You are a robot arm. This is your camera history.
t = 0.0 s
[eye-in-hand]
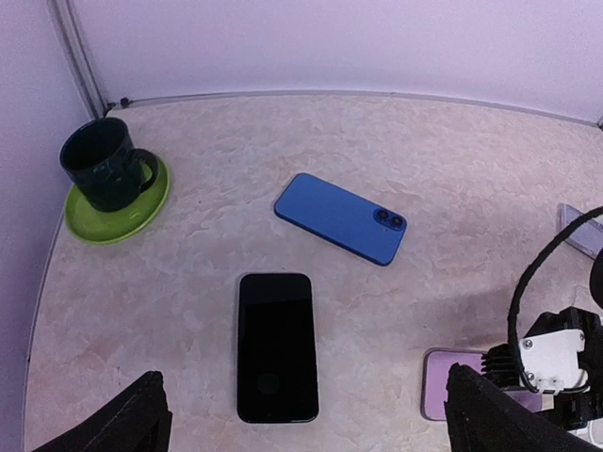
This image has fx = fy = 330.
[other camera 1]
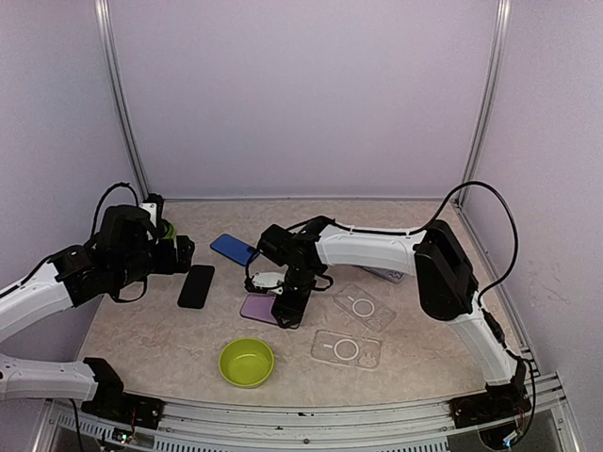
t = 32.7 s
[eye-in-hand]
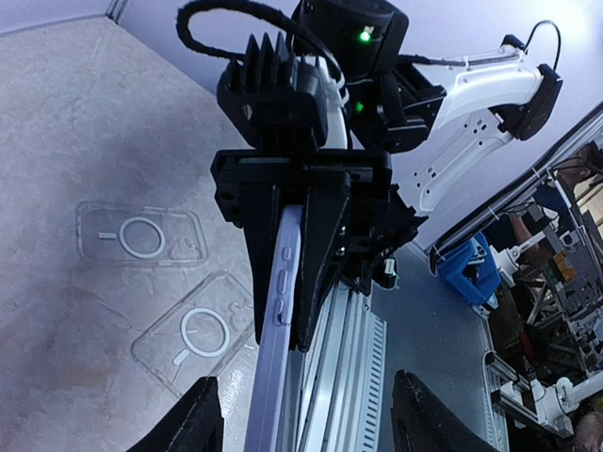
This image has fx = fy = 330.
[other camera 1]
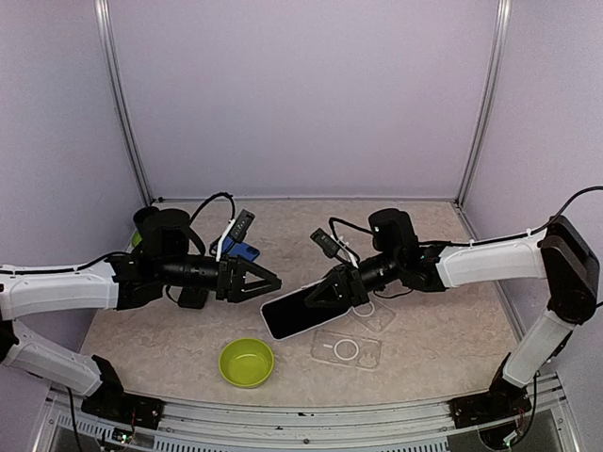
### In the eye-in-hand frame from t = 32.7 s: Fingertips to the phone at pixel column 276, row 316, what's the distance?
~4.1 cm

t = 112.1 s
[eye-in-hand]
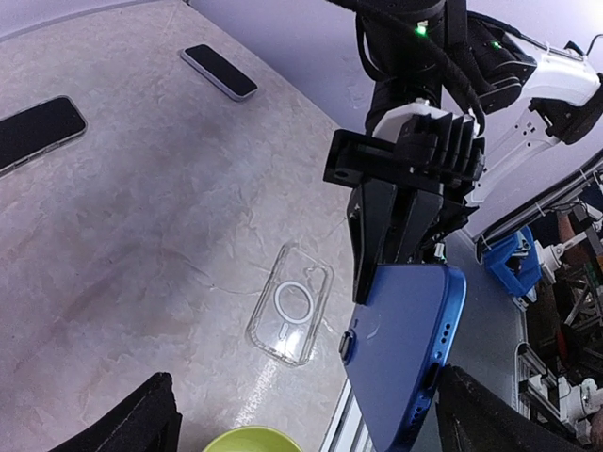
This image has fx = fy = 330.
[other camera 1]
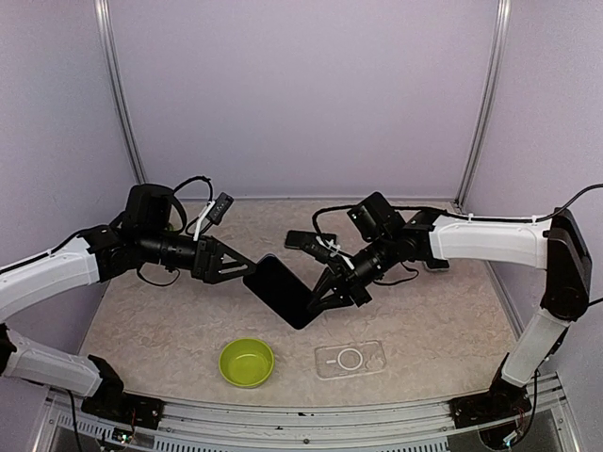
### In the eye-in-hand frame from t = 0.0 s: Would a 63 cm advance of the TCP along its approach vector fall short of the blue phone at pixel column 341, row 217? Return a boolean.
false

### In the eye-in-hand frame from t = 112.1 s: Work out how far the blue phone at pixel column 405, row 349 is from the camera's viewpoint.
~11.2 cm

